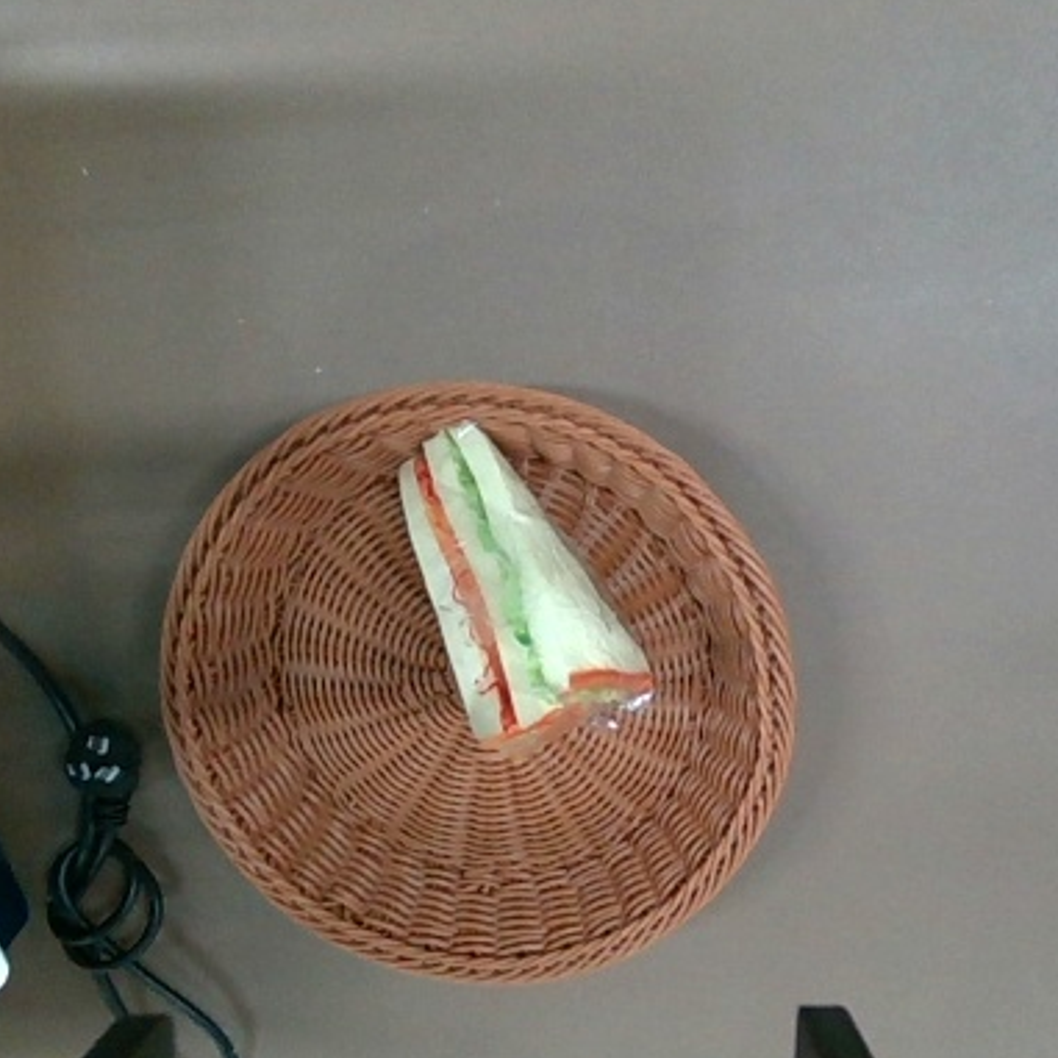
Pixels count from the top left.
How about the round reddish-brown basket, does it exceed 20 cm across? True or false?
Answer:
true
What distance separates the round reddish-brown basket @ (304, 837) from the sandwich @ (515, 592) in cm?
Answer:
approximately 20.2 cm
Give the depth of the round reddish-brown basket relative to the camera. (in cm)
Answer:
approximately 53.9 cm
Depth estimate for the sandwich, please. (in cm)
Answer:
approximately 43.0 cm
